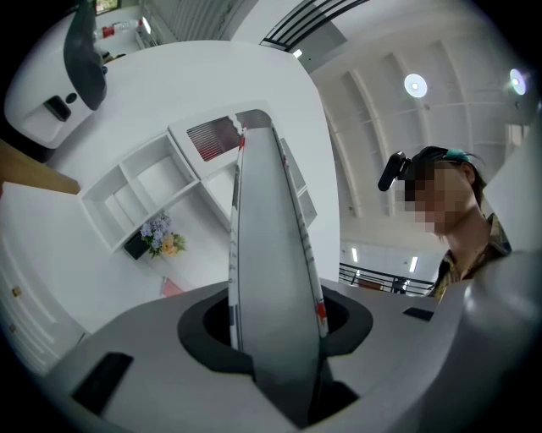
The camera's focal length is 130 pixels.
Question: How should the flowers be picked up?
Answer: Gently, by the base.

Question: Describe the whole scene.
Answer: A wide, rounded view shows a white surface with a divided white organizer and some colorful flowers. A flat, pale object is held between the gripper's jaws in the middle. On the right, a person wearing a head-mounted device is under a white ceiling with round lights.

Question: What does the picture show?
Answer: A fisheye view from a gripper holding a flat, pale object over a white surface, with a person off to the right.

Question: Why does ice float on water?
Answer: Ice is less dense than liquid water.

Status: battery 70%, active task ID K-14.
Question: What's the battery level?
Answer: 70%

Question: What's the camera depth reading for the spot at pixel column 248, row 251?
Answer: About 77 mm.

